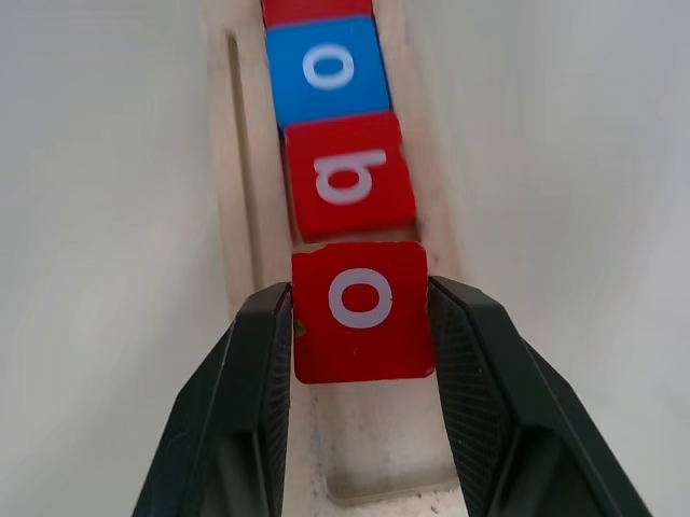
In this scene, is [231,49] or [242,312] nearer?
[242,312]

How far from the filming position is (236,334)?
0.07m

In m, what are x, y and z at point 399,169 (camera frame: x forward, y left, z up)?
(0.115, -0.017, 0.024)

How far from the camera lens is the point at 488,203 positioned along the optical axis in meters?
0.12

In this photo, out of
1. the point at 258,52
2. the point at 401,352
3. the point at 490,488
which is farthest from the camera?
the point at 258,52

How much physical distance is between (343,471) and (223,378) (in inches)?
2.32

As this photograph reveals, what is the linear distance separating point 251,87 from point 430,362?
0.10 meters

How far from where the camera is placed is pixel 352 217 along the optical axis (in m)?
0.11

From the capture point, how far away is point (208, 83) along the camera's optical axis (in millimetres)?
131

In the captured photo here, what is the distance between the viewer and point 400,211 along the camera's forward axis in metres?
0.11

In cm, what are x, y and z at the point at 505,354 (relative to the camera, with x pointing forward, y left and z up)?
(6.5, -2.6, -1.5)

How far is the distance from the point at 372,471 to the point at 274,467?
0.05m

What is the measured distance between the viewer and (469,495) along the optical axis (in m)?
0.07

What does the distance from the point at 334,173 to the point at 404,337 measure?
4.8 centimetres

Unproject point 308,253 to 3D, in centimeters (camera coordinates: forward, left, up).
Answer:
(9.9, 0.7, 0.1)

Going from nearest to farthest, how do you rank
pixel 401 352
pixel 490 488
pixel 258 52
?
pixel 490 488 → pixel 401 352 → pixel 258 52

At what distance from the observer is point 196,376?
6.6 centimetres

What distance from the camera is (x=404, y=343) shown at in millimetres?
96

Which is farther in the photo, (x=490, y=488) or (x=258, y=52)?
(x=258, y=52)

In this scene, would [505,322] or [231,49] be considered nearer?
[505,322]

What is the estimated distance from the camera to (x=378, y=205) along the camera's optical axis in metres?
0.11

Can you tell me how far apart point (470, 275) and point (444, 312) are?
3.6cm

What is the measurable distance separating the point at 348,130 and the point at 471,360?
7.4 cm
